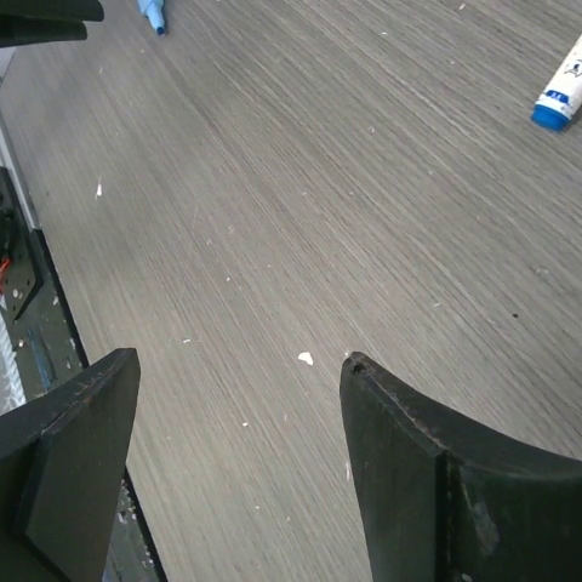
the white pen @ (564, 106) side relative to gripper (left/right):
Right
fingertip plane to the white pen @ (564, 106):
0.110 m
